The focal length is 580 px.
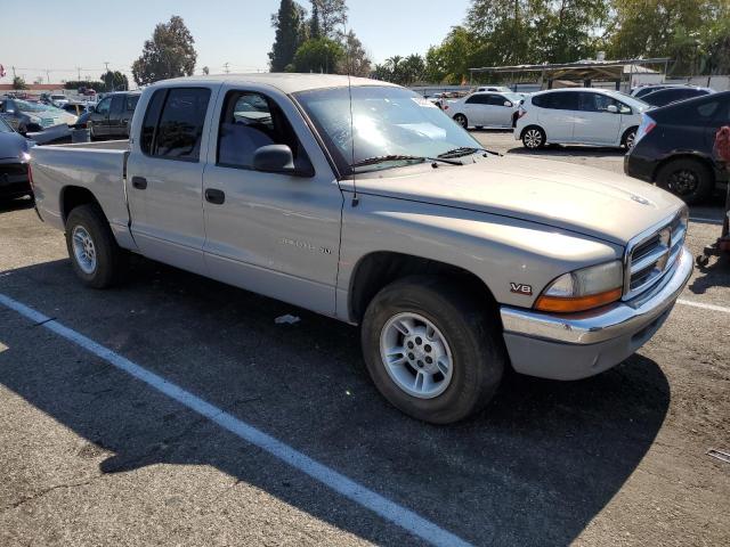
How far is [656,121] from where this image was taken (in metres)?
8.42

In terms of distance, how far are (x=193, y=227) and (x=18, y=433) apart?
69.2 inches

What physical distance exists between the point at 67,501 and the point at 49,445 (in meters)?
0.54

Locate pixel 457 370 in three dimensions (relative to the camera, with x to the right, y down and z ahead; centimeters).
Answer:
(48, 50, 301)

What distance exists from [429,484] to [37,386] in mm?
2604

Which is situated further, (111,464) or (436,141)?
(436,141)

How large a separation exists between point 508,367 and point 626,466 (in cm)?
103

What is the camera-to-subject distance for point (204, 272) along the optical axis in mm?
4395

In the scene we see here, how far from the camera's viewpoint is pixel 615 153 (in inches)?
619

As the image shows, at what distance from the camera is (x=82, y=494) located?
2.74 meters

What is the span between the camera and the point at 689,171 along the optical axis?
27.1 feet

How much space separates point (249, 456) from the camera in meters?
2.99

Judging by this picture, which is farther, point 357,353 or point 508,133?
point 508,133

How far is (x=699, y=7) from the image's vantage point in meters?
62.2

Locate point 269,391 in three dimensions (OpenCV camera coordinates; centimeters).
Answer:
(-59, 74, 363)

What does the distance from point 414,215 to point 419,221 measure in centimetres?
5

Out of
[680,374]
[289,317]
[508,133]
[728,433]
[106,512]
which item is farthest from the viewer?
[508,133]

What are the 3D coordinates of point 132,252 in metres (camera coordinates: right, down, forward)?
(-2.09, -0.19, 5.27)

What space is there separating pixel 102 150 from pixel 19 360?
1.98 m

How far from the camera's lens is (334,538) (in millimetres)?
2436

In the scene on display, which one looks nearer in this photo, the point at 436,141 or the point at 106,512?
the point at 106,512

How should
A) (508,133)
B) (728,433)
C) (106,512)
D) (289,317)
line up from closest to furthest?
1. (106,512)
2. (728,433)
3. (289,317)
4. (508,133)

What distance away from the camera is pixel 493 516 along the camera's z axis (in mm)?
2545
